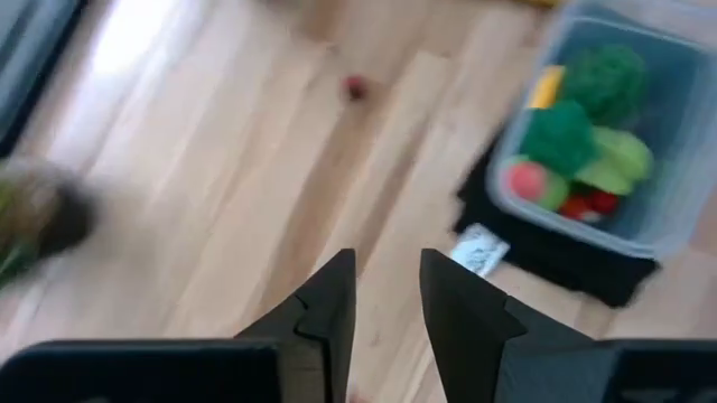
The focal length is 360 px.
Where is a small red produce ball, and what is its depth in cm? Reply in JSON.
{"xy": [603, 200], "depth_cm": 29.0}
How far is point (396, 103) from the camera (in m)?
0.354
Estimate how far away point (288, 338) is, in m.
0.057
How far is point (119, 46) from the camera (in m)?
0.399
